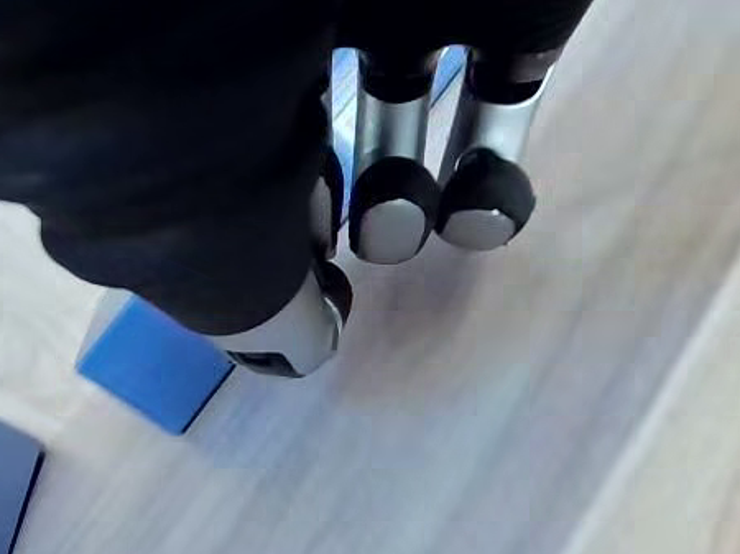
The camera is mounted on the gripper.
1. From the surface at (709, 125), how far is the surface at (681, 257)? Answer in cm.
Around 3.7 cm.
2. Along the viewing direction, how far away is the surface at (709, 125)? Answer in cm.
Around 12.1 cm.
3. what is distance of the surface at (643, 543) to the camera
Answer in cm.
Around 8.4 cm.
4. Next: the surface at (487, 142) or the surface at (707, 464), which is closer to the camera?
The surface at (707, 464).
5. How much distance separates the camera from the surface at (208, 166)? Answer in cm.
Around 5.3 cm.
6. what is distance of the surface at (681, 257) to the camera
Answer in cm.
Around 10.3 cm.
